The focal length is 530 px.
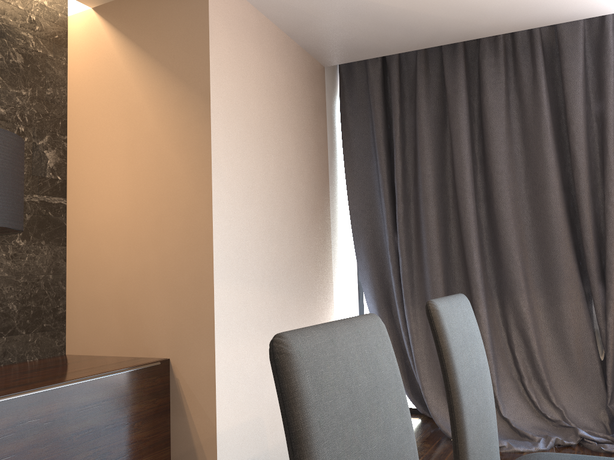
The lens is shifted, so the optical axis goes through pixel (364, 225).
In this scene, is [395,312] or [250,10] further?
[395,312]

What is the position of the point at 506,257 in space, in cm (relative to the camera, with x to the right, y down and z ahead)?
(92, 21, 344)

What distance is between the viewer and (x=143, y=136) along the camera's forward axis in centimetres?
258

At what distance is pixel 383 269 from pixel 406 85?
4.43 feet

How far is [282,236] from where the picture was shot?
297 centimetres

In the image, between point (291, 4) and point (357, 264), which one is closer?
point (291, 4)

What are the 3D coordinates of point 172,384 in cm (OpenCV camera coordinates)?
(-88, 73, 241)

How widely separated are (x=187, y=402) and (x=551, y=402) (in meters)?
2.18

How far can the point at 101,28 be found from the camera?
2.75 m

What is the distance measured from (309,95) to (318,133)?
0.84ft

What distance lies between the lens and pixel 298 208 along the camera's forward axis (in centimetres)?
319

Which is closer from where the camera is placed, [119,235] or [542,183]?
[119,235]

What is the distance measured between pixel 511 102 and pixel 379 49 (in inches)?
37.8

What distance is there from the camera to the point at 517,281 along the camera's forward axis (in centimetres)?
340

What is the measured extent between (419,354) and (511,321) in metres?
0.64

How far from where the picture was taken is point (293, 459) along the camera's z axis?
2.23ft

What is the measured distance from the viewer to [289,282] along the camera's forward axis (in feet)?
9.87

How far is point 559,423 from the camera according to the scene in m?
3.15

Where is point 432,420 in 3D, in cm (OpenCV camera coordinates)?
(46, 136, 364)

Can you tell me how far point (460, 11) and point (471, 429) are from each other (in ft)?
7.97

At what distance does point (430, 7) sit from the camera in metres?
2.95

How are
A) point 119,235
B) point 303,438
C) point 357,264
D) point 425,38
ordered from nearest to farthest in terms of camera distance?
point 303,438 → point 119,235 → point 425,38 → point 357,264

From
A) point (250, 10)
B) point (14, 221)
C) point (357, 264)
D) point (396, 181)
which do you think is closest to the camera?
point (14, 221)
